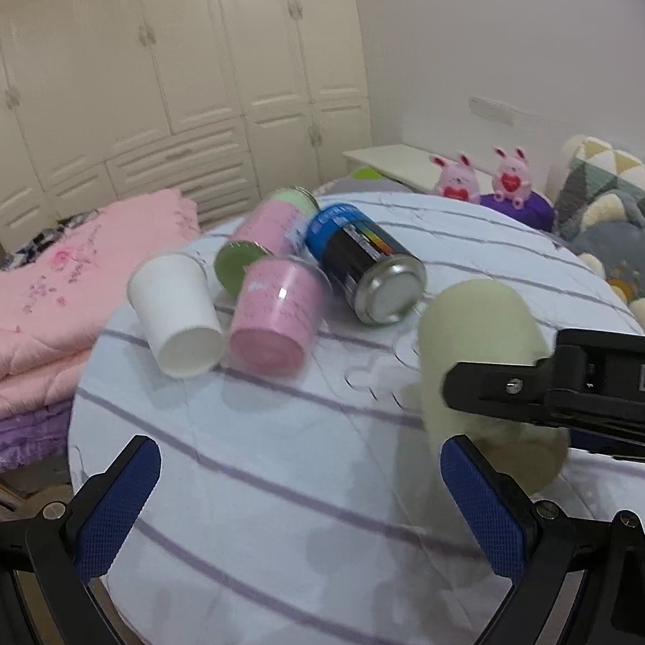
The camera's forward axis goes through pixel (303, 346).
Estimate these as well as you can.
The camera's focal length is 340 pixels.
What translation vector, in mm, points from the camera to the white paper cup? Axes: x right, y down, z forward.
[-94, -31, 234]
